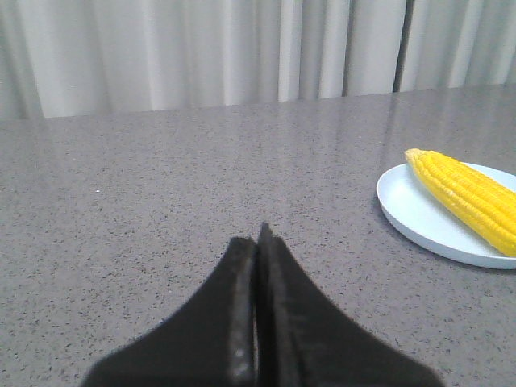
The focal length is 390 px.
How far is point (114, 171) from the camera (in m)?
0.514
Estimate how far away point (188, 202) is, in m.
0.447
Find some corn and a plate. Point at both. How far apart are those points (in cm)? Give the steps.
Corn: at (480, 201), depth ≈ 37.2 cm
Plate: at (414, 213), depth ≈ 42.1 cm
Difference in the image plane ≈ 4.5 cm
Depth difference = 42.1 - 37.2 = 4.9 cm
Total distance = √(difference in the image plane² + depth difference²) = √(4.5² + 4.9²) = 6.7 cm
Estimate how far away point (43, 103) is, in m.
0.680
